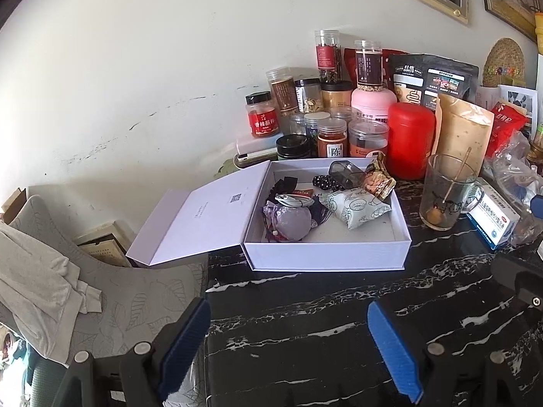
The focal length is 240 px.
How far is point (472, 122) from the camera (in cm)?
32.0
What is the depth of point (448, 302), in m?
0.268
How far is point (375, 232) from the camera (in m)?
0.373
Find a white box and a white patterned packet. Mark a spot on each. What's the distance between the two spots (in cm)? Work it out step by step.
White box: pixel (215, 216), depth: about 39.4 cm
White patterned packet: pixel (356, 206), depth: about 35.8 cm
Difference in the image plane: about 23.2 cm
Depth difference = 39.4 - 35.8 = 3.6 cm
Distance = sqrt(difference in the image plane^2 + depth difference^2) = sqrt(23.2^2 + 3.6^2) = 23.5 cm
